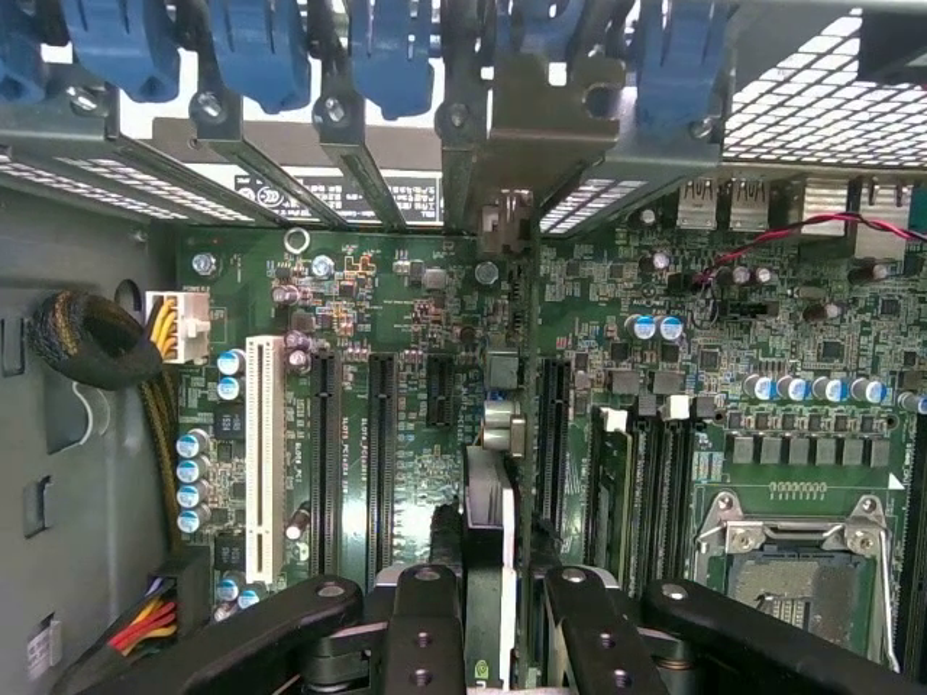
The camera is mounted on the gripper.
[request] To place the motherboard near [722, 445] at the white connector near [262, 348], which direction across the image would it travel, left or right?
[reply] left
[request] Is the white connector narrow enough to go between the gripper's fingers at their full opening of 1 inch?
[reply] yes
